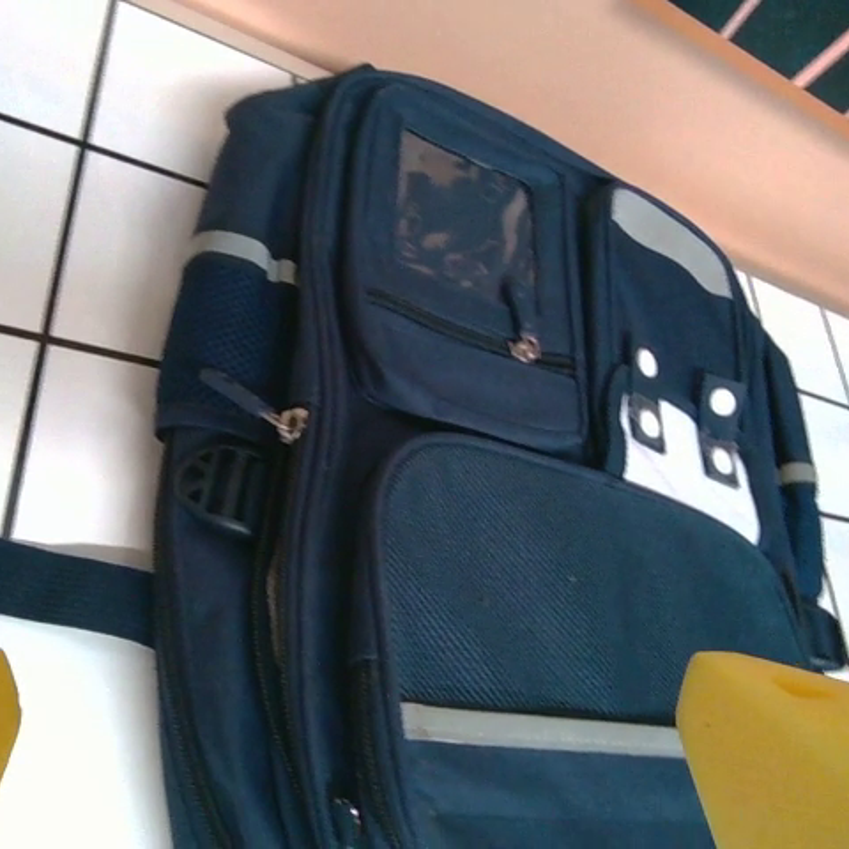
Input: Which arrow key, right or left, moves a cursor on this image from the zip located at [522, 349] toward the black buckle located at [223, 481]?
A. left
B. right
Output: A
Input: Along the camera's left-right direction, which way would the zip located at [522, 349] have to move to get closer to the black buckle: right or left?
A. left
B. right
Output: A
